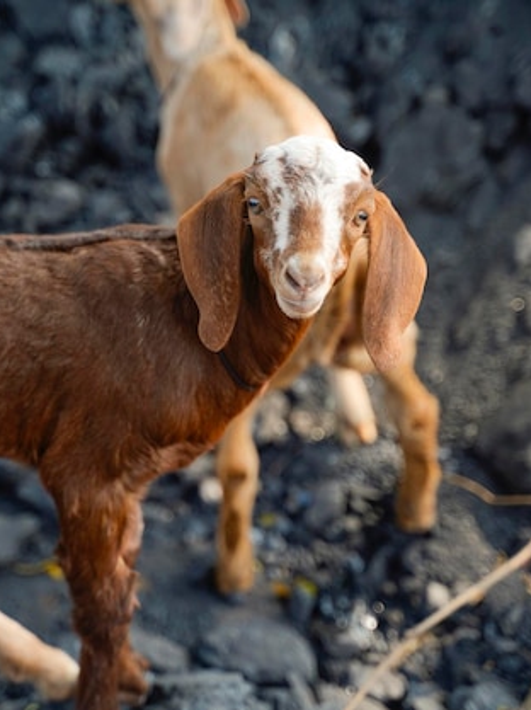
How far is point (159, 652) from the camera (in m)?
4.527
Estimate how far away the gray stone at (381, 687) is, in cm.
450.4
